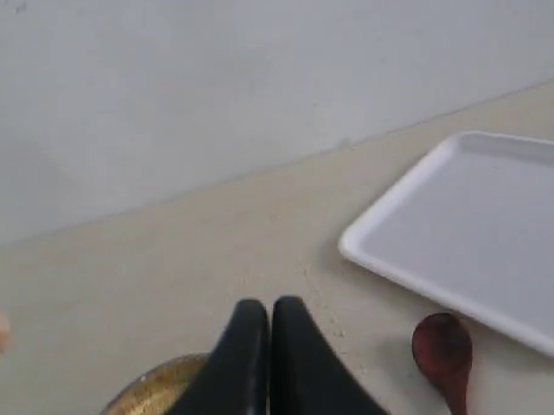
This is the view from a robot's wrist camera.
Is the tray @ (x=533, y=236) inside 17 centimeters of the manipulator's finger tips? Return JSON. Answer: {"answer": false}
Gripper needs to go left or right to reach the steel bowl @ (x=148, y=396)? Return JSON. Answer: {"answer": "left"}
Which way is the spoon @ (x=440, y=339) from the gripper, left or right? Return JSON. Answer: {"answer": "right"}
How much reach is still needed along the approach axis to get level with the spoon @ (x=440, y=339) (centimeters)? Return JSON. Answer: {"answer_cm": 24.6}
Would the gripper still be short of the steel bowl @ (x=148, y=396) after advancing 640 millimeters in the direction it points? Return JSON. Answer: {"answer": false}
